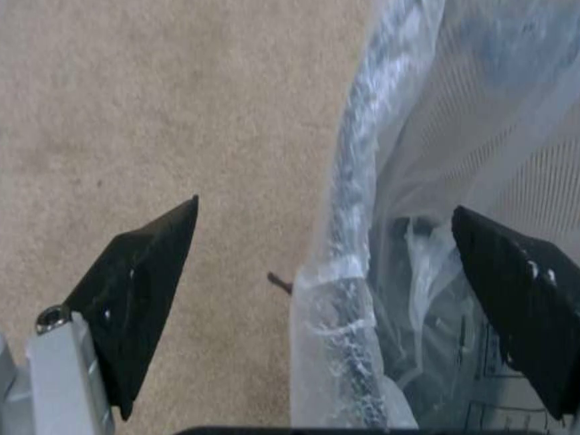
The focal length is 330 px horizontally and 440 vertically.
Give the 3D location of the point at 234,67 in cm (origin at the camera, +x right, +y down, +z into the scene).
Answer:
(-7.3, -15.2, 44.3)

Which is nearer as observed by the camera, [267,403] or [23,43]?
[267,403]

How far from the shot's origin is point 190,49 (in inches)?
17.78

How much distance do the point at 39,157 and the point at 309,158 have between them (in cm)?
33.4

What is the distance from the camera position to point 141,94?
43.3 centimetres

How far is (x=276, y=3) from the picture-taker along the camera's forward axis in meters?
0.47

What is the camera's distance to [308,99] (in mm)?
426

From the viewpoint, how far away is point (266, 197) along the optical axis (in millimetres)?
392

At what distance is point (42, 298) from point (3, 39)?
0.29 m

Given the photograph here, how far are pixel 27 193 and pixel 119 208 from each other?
0.371 ft

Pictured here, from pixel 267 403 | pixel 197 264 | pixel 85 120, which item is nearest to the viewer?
pixel 267 403

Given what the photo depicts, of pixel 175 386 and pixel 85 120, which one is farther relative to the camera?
pixel 85 120

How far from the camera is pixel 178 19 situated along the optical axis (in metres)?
0.46

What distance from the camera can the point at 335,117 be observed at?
417mm

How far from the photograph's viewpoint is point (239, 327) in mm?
349

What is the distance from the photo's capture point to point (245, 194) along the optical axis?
15.48 inches

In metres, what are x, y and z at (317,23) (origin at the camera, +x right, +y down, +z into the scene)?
(0.039, -0.204, 0.456)

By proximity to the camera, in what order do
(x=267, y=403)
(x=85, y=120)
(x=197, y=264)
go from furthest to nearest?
(x=85, y=120)
(x=197, y=264)
(x=267, y=403)

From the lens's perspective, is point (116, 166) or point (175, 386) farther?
point (116, 166)

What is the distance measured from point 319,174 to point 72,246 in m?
0.29

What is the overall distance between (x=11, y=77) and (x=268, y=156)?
355 mm

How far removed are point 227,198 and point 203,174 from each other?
3.9 cm

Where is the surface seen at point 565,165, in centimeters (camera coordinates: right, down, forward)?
(16.1, -2.3, 18.3)
